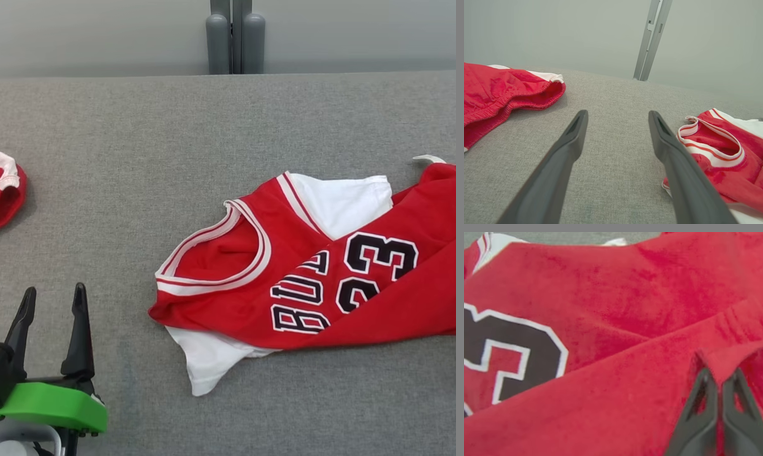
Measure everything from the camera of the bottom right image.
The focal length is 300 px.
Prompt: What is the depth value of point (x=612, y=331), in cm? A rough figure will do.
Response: Looks like 16 cm.

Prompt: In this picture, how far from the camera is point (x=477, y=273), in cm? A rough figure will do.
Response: Its depth is about 17 cm.

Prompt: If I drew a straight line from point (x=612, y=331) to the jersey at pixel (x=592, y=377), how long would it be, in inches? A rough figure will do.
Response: Roughly 1 in.

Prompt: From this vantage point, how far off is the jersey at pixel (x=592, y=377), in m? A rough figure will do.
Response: 0.15 m.

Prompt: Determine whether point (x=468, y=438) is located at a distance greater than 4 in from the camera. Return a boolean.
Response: true

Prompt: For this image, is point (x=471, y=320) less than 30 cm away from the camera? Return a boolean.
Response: true

